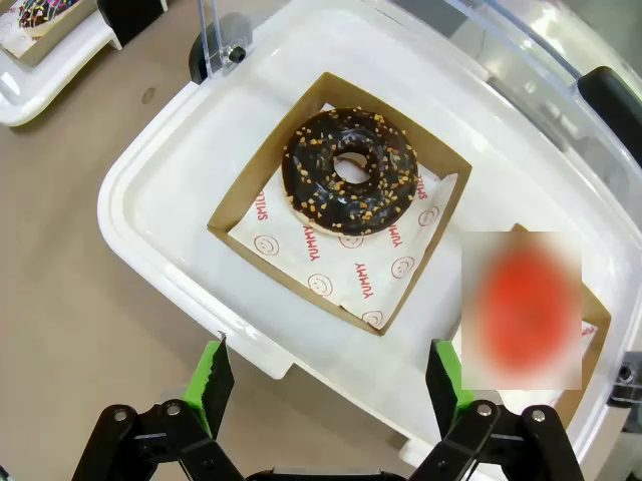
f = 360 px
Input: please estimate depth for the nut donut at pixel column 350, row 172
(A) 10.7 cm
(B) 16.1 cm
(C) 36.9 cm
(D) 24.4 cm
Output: (D)
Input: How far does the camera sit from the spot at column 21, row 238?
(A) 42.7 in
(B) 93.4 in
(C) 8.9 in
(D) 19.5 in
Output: (C)
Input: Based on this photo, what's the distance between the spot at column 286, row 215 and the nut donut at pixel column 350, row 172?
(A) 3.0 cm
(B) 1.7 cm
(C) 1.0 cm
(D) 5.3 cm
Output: (D)
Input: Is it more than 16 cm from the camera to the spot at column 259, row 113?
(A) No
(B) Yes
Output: (B)
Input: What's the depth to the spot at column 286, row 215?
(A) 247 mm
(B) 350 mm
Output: (A)
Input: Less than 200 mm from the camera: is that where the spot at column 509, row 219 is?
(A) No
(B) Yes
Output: (A)
